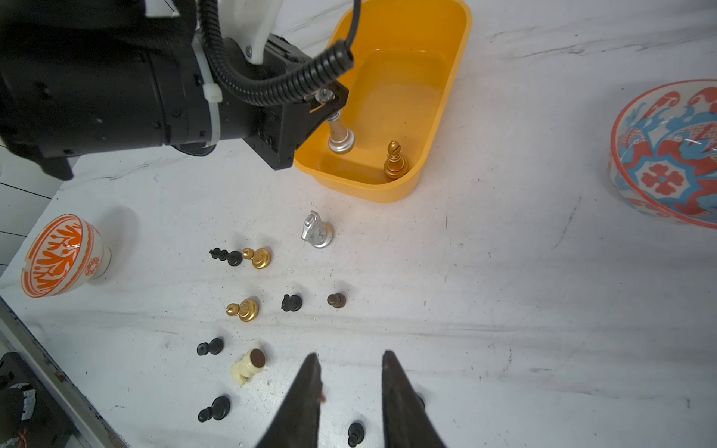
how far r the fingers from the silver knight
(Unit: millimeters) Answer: 197 mm
